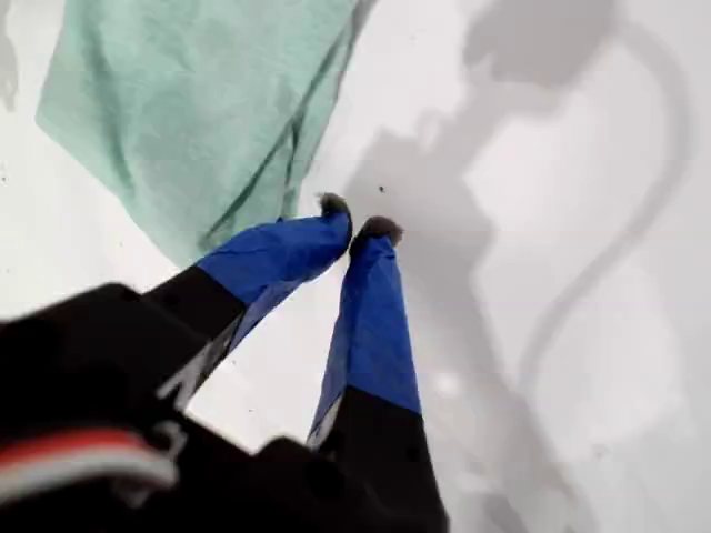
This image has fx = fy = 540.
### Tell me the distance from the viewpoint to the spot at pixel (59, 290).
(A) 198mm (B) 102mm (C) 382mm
(C) 382mm

